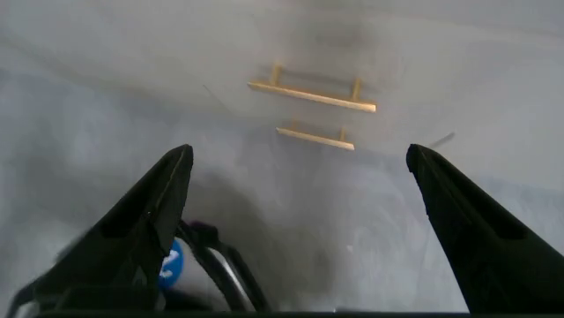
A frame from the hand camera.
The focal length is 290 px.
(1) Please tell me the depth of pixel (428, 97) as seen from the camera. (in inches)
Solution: ~10.9 in
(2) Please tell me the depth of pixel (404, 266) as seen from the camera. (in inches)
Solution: ~25.8 in
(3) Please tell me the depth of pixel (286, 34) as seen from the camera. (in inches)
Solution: ~9.2 in
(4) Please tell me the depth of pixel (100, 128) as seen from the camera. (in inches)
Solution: ~32.3 in
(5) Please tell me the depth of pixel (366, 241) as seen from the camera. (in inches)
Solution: ~26.6 in
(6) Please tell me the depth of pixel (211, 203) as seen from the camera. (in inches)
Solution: ~29.2 in
